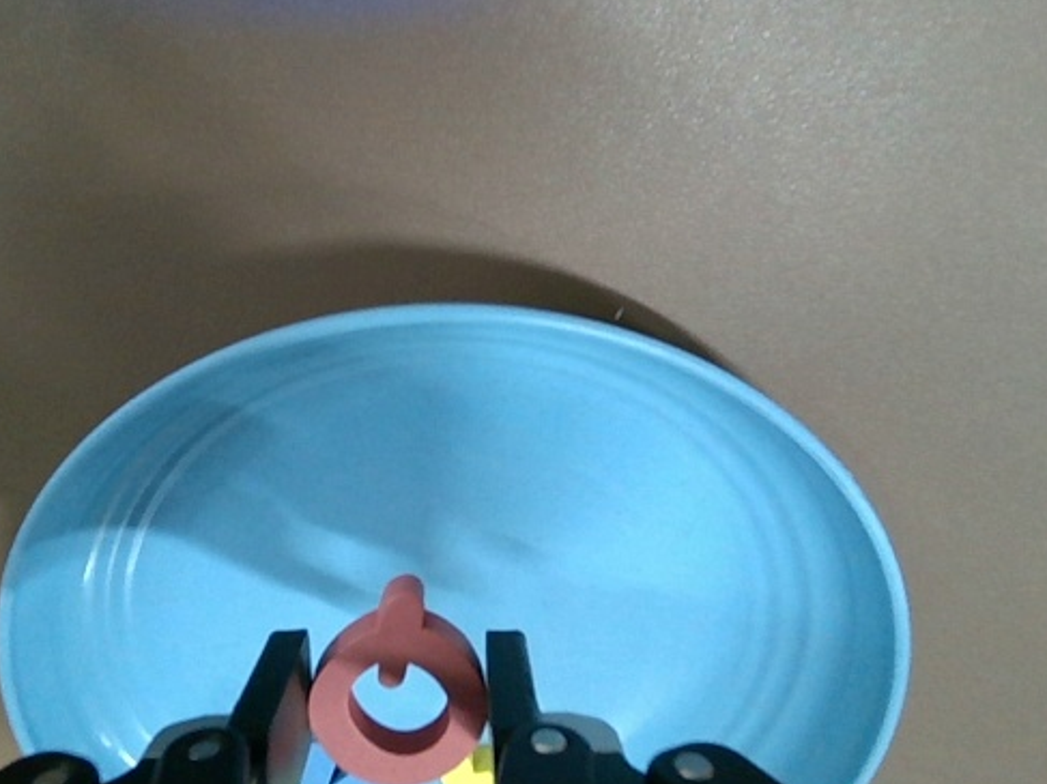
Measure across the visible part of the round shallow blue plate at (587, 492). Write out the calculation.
Actual size ≈ 17.2 cm
Edge pixels: (25, 526), (899, 575)
Apparent size = √((899 - 25)² + (575 - 526)²) = 875 px
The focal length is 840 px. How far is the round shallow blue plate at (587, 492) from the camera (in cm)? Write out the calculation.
Depth = focal length × actual size / apparent size = 840 × 17.2 / 875 = 16.5 cm
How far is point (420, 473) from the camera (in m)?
0.178
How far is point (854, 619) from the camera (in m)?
0.182
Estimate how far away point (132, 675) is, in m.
0.200
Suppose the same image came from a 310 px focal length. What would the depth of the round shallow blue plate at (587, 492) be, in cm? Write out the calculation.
Depth = focal length × actual size / apparent size = 310 × 17.2 / 875 = 6.1 cm
